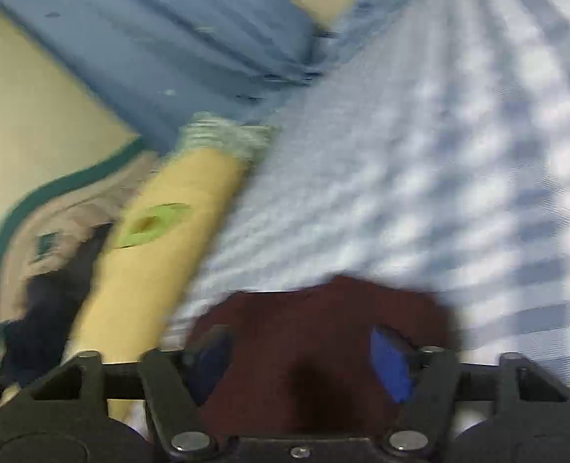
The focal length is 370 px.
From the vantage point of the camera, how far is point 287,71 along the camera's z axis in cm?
106.5

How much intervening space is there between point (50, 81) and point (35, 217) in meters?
0.66

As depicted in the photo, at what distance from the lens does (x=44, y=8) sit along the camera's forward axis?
1.14 m

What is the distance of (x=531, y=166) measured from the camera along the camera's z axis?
0.18 meters

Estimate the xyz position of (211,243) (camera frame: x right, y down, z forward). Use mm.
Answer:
(-140, 23, 697)

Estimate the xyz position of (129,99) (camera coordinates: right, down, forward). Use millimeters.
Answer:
(-695, -585, 1470)

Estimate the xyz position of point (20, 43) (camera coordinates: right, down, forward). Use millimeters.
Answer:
(-1284, -913, 1267)

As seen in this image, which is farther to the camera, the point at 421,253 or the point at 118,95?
the point at 118,95

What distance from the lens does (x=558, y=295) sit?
128mm

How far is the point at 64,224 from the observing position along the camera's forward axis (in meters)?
1.26

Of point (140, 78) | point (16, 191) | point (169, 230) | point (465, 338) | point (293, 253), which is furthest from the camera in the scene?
point (140, 78)

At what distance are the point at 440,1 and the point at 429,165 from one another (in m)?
0.53

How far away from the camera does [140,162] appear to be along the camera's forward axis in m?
1.56

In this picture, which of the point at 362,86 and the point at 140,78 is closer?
the point at 362,86

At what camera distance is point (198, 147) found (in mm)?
823

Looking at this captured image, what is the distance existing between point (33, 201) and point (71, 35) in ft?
2.39

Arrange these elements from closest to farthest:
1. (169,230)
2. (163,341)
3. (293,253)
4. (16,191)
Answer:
(293,253) → (163,341) → (169,230) → (16,191)

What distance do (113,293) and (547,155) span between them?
2.059ft

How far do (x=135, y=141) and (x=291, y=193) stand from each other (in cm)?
130.7

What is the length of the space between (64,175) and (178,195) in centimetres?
94.2

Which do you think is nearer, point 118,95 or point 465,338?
point 465,338

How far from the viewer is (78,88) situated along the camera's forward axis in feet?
4.71

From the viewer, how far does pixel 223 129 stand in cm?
87.1
